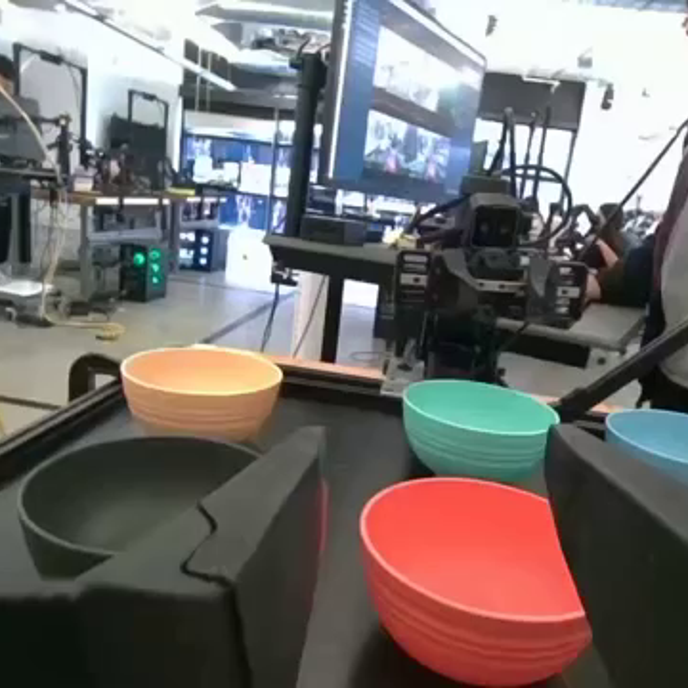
The red bowl at [474, 572] — how much sideways and how much up or down to line up in cm? Roughly is fine.
Answer:
right: 5 cm, down: 22 cm
Ignoring left-right and up-down, how far ahead of the fingers along the gripper's pointing direction is the red bowl at [474, 572] in cm? Roughly is fine.
Answer:
approx. 24 cm
